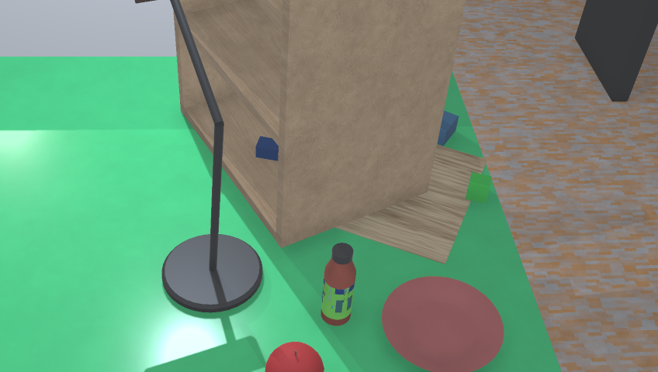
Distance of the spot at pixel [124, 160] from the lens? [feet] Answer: 4.8
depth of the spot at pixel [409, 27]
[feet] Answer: 3.8
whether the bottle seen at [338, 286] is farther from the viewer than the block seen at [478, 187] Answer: nope
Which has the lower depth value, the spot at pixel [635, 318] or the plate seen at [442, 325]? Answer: plate seen at [442, 325]
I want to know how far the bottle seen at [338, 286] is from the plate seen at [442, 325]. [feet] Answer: 0.6
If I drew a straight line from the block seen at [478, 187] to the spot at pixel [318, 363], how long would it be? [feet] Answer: 1.6
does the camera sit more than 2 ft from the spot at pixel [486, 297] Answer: yep
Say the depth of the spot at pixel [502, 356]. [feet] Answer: 3.9
